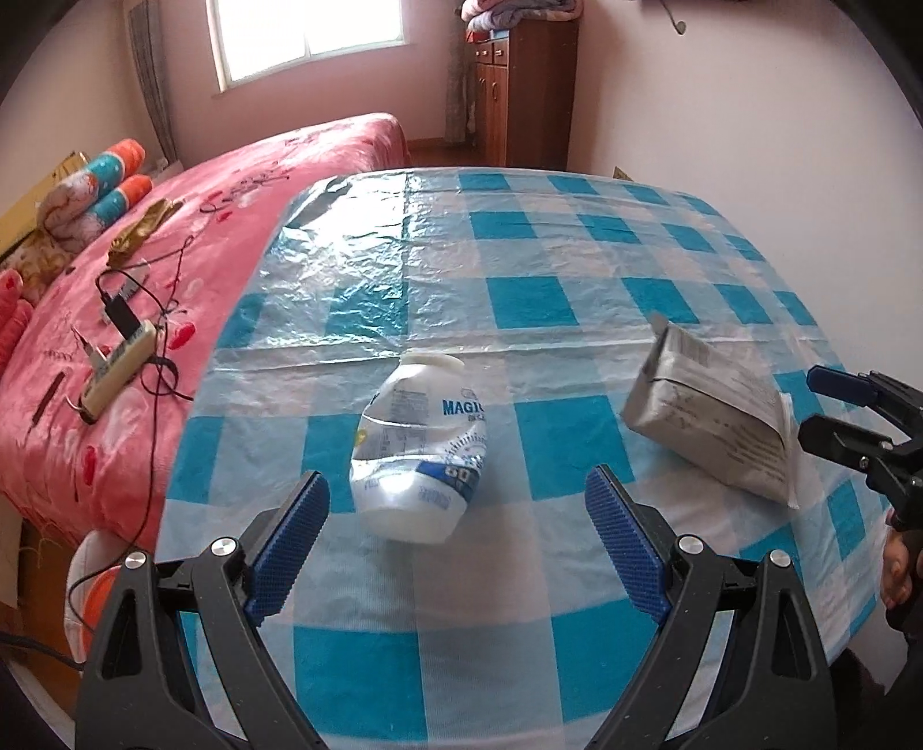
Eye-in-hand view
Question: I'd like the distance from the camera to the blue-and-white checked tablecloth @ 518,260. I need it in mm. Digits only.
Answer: 270

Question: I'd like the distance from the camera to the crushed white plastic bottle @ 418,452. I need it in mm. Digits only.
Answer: 151

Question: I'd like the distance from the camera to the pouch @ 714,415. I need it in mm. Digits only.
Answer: 156

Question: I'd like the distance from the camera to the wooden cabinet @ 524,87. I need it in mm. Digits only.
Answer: 1124

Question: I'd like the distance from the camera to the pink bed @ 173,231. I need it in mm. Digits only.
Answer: 642

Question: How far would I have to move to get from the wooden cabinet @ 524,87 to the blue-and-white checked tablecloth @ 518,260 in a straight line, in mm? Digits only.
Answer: 1450

